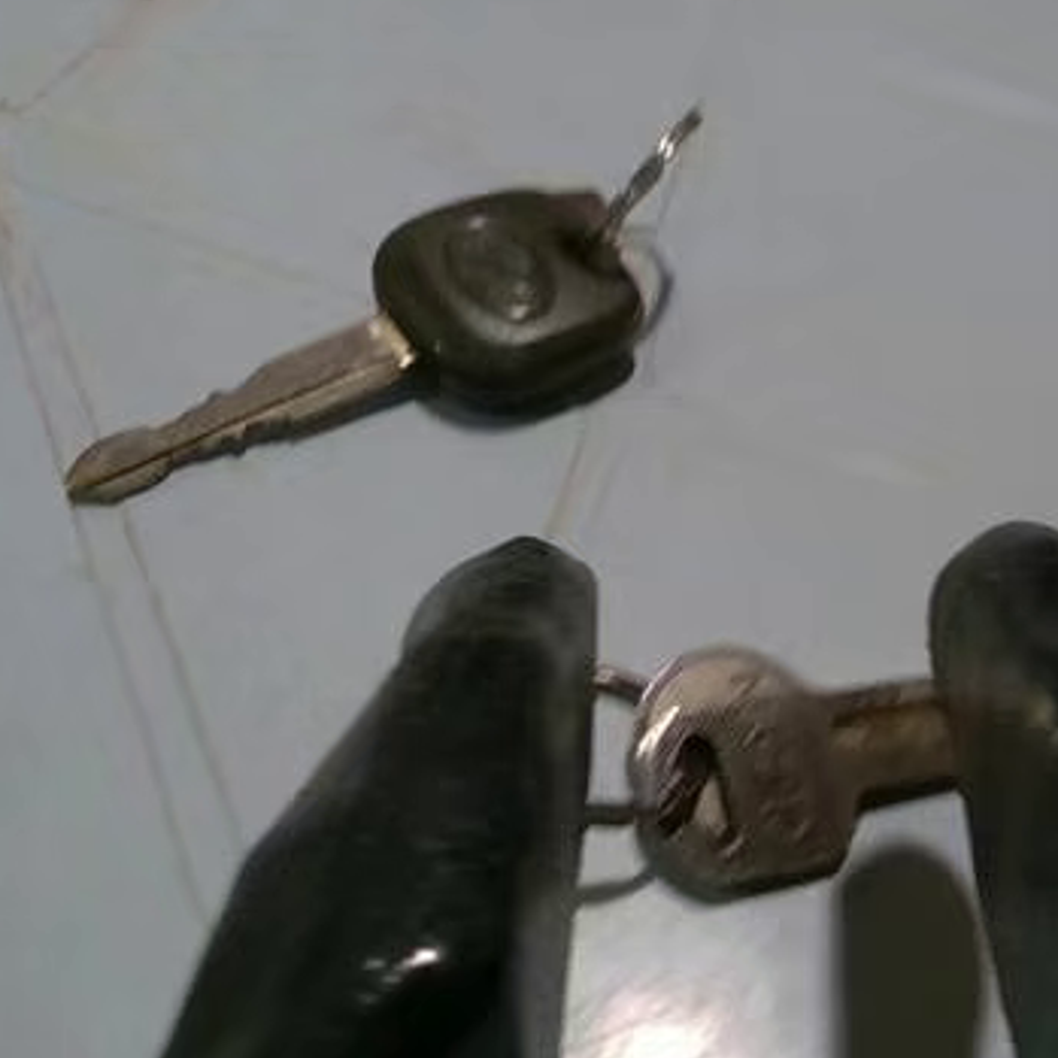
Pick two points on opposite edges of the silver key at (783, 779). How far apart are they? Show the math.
Real size ~ 2.5 cm
Opposite edges: (764, 657), (801, 884)
Size in the image = sqrt((801 - 764)**2 + (884 - 657)**2) = 230 px
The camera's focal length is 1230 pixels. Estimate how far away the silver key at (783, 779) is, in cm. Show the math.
Distance from the camera = focal length * real size / size in the image = 1230 * 2.5 / 230 = 13.4 cm
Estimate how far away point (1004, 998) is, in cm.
9.4
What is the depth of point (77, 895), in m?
0.11
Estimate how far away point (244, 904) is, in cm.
6.5
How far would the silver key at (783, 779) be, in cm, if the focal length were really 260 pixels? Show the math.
Distance from the camera = focal length * real size / size in the image = 260 * 2.5 / 230 = 2.8 cm
